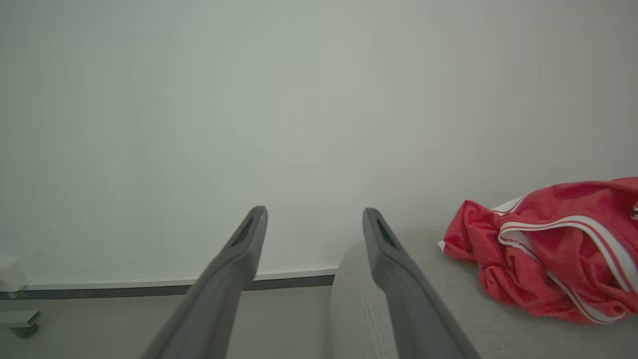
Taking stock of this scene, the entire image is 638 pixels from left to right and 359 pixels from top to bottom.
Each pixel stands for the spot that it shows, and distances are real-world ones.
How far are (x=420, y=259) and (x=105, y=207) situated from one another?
782 mm

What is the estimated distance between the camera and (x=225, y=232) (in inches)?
27.16

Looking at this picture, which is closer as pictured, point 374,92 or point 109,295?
point 374,92

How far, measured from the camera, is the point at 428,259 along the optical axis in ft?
1.136

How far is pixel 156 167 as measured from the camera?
60.3 centimetres

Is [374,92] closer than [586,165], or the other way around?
[374,92]

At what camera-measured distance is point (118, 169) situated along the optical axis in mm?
601

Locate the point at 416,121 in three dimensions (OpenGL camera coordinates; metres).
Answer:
(0.234, 0.185, -0.582)

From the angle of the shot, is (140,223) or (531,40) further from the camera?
(140,223)

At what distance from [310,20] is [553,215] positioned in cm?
52.3

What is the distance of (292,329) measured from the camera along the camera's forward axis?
2.130ft

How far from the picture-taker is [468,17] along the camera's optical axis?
49.1 centimetres

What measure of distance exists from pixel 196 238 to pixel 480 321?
686mm

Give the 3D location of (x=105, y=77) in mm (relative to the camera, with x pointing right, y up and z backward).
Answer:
(-469, 266, -514)

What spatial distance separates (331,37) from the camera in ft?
1.651

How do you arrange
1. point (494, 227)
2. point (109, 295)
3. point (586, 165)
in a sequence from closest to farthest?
point (494, 227), point (586, 165), point (109, 295)

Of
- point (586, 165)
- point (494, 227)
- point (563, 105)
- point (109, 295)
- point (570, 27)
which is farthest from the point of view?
point (109, 295)

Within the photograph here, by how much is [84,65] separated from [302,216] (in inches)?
23.70

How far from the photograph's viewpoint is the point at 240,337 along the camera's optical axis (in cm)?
63.4

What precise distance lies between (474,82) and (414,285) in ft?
2.126

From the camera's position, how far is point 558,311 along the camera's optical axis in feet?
0.728

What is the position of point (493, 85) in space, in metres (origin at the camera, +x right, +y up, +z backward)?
(0.404, 0.263, -0.549)

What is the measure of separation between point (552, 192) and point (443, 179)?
1.313ft
